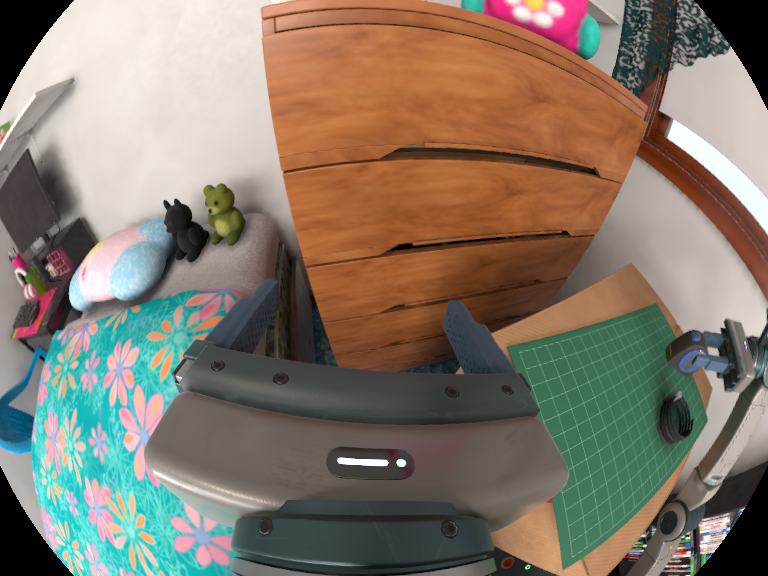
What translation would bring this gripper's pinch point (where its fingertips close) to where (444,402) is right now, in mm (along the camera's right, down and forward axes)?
(30, 22, -96)

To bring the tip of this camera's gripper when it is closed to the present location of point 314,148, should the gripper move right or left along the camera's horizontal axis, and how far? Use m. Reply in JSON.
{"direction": "left", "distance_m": 0.088}

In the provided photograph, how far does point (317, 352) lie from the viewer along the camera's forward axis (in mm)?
1179

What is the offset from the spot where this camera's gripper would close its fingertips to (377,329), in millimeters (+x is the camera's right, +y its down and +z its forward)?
(-6, 112, 581)

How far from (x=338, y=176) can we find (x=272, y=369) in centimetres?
36.3

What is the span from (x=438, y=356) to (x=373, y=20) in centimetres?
106.1

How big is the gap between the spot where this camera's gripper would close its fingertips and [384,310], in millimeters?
535

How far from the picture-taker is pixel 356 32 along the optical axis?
0.204 meters

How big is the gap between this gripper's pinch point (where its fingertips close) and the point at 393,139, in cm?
29.4

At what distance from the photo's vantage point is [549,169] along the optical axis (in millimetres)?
420

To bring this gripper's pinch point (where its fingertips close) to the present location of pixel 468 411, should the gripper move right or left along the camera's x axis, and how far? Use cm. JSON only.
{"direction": "right", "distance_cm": 3.7}

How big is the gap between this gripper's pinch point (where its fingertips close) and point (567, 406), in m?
0.275

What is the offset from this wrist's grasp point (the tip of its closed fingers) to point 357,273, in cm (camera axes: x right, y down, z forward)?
(-4.4, -4.2, 38.3)

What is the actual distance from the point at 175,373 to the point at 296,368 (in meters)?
0.048

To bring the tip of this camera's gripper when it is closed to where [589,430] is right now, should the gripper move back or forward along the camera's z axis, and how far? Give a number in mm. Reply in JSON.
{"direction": "forward", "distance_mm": 39}

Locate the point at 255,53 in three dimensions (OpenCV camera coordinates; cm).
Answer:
(-38.4, -70.0, 45.9)

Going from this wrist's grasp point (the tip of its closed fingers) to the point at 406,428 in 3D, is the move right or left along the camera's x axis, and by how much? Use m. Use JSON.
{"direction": "right", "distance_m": 0.019}

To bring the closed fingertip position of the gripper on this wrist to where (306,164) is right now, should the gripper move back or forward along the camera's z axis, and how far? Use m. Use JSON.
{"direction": "forward", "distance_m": 0.177}

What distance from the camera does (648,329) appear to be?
0.287 metres

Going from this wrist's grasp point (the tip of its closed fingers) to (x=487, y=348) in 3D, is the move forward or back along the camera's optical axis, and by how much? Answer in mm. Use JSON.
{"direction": "back", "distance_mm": 47}
